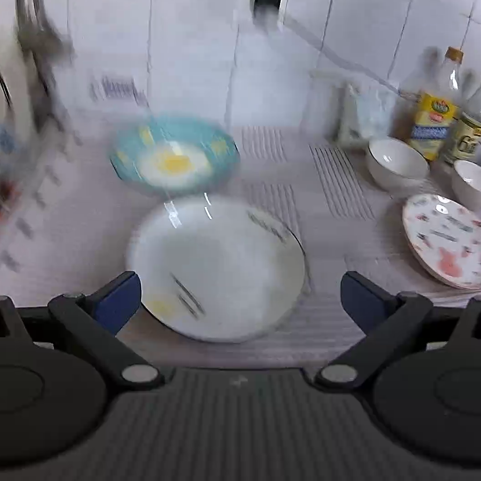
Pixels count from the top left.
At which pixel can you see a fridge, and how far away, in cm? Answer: No fridge in this image
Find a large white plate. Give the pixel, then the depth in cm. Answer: (217, 268), 38 centimetres
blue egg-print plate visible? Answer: Yes
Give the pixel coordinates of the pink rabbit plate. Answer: (454, 245)
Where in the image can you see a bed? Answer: No bed in view
